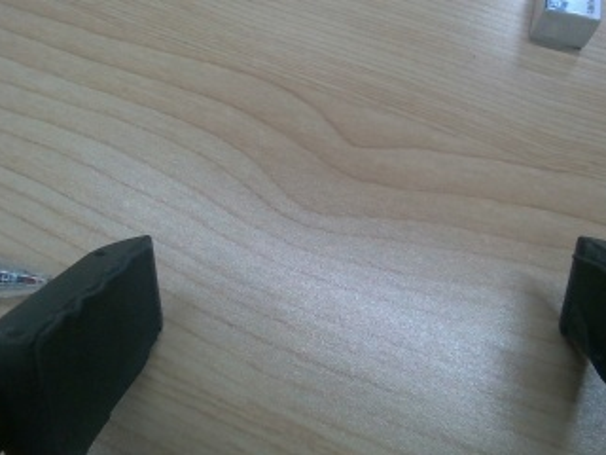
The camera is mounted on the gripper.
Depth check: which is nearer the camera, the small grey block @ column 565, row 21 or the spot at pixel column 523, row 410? spot at pixel column 523, row 410
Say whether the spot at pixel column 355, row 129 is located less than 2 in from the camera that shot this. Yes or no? No.
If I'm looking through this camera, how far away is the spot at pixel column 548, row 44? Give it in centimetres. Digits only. 13.3
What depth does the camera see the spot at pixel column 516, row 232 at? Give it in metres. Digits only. 0.104
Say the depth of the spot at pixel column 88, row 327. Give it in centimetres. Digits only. 6.4
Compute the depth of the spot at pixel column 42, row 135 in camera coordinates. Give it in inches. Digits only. 4.9
